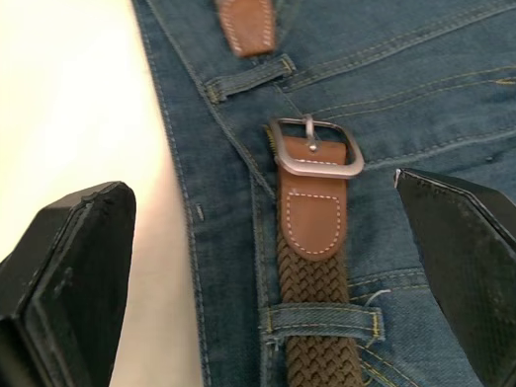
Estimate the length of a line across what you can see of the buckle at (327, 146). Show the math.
Actual span: about 4.0 cm
Opposite edges: (276, 146), (358, 146)
Span in the image = 358 - 276 = 82 px
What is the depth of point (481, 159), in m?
0.191
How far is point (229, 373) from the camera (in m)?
0.157
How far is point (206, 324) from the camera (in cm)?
16.4
